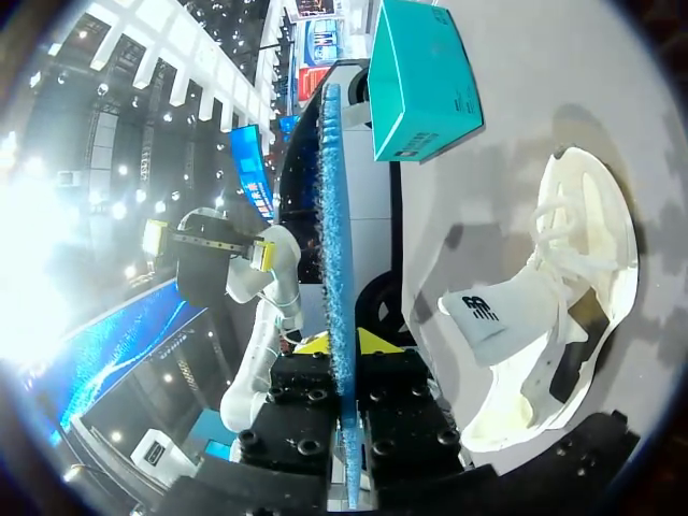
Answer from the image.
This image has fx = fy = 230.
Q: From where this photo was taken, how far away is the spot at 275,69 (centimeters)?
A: 590.3 centimeters
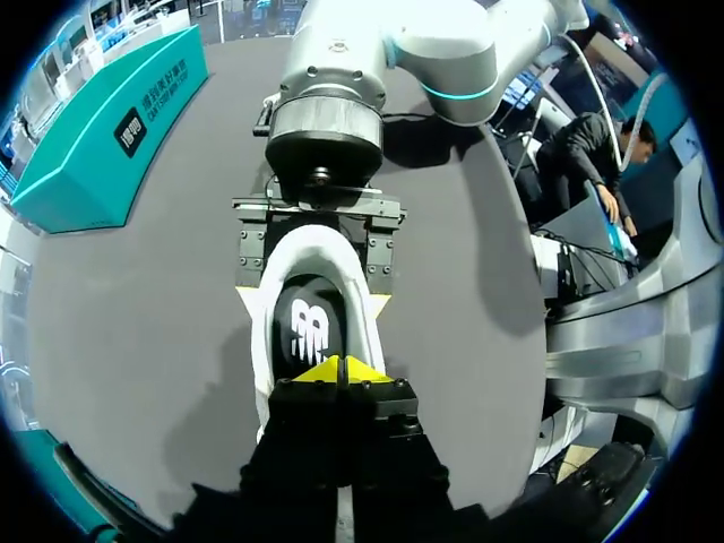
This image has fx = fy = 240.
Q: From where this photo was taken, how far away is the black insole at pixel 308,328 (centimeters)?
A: 18.1 centimeters
